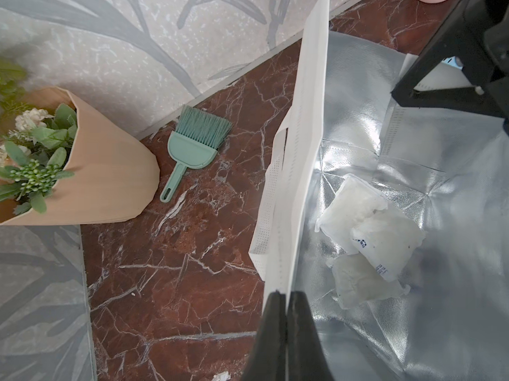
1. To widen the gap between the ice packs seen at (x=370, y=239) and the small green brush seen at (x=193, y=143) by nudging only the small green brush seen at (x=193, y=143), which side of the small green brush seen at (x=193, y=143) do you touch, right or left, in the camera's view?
right
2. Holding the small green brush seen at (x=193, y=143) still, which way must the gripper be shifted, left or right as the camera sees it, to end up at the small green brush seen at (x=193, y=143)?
left
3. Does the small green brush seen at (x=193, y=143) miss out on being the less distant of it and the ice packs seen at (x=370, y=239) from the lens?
yes
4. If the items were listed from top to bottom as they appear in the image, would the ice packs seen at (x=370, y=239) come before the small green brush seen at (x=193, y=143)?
no
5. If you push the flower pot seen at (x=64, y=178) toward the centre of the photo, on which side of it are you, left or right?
left
